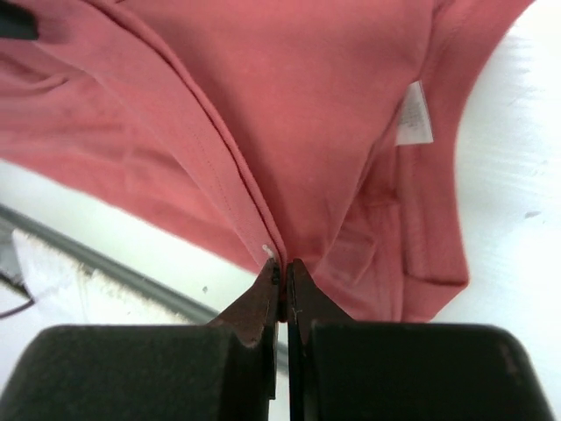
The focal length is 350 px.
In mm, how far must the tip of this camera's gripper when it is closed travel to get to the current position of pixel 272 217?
26

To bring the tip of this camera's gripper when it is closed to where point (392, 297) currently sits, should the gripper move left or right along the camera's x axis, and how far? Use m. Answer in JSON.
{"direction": "right", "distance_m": 0.060}

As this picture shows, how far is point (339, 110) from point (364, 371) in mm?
148

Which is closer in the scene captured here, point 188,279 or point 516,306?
point 516,306

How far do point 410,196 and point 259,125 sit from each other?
0.280 feet

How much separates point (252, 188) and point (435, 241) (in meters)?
0.098

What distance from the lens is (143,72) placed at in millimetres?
181

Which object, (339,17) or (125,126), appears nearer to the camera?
(339,17)

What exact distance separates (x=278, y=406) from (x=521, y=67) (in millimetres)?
282

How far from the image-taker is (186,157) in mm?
179

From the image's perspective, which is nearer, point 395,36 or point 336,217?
point 395,36

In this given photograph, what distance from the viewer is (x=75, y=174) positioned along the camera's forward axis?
0.303m

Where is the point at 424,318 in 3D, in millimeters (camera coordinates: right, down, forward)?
(77, 58, 188)

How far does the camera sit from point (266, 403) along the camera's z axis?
0.063 metres

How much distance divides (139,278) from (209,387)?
1.087 feet

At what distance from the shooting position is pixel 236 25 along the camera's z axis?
178 mm

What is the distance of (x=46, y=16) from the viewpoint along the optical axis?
0.502 ft

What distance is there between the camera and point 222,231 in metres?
0.243

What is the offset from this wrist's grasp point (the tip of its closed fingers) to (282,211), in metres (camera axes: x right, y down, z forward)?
(0.001, -0.024, 0.028)

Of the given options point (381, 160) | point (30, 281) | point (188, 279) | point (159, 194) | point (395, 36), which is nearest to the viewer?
point (395, 36)

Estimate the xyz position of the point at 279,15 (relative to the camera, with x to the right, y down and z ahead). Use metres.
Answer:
(-0.003, -0.096, 0.167)

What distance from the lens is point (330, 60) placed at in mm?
161

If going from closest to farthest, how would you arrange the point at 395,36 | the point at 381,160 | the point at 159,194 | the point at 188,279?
the point at 395,36 < the point at 381,160 < the point at 159,194 < the point at 188,279

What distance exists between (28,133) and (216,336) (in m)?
0.356

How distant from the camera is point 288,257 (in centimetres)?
17.3

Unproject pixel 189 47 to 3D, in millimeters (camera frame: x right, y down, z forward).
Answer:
(-52, -91, 188)

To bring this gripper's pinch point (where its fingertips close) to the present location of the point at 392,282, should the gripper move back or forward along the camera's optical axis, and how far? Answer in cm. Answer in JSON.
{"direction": "forward", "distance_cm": 3.4}
